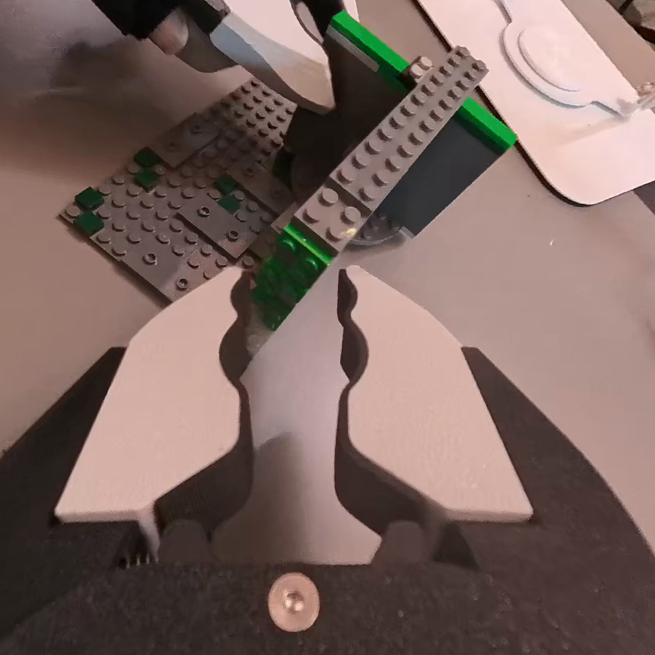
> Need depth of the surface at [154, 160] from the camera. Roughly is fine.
7 inches
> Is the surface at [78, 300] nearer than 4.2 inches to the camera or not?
no
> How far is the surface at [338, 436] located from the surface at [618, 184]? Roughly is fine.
13 inches
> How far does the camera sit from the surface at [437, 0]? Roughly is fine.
12 inches
